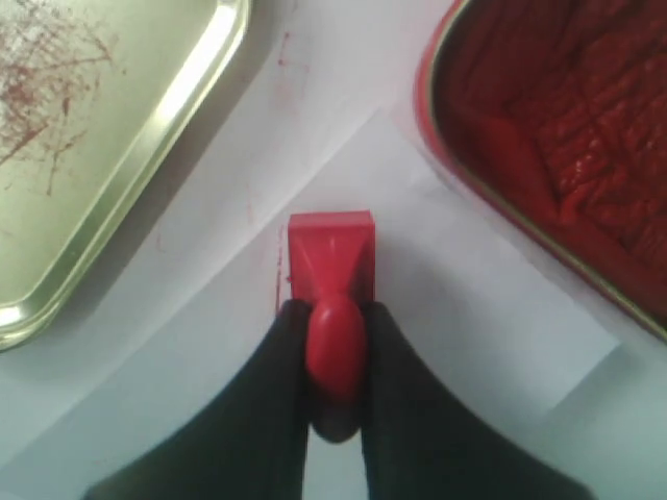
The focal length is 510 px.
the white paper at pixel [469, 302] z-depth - 0.155 metres.
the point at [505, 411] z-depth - 0.160 metres.
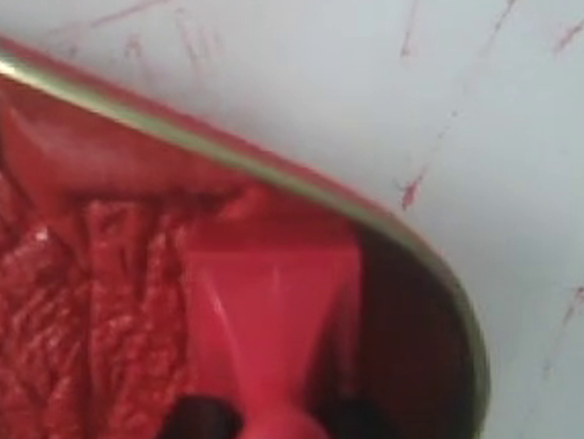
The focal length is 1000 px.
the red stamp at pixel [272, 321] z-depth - 0.110 metres.
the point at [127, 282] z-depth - 0.156 metres.
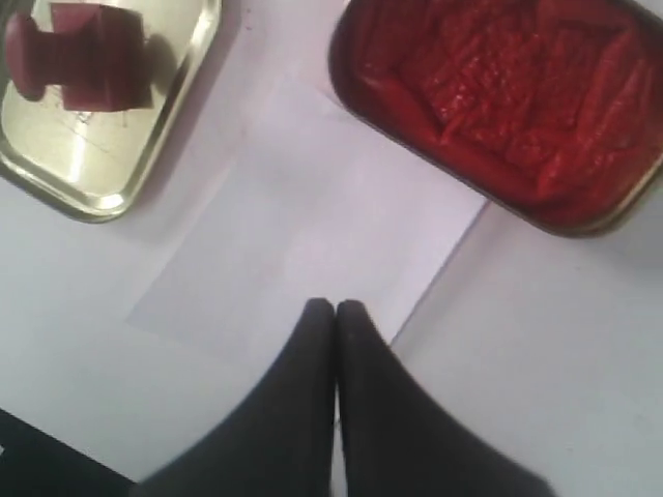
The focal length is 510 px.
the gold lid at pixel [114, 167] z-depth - 0.235 metres.
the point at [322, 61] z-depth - 0.213 metres.
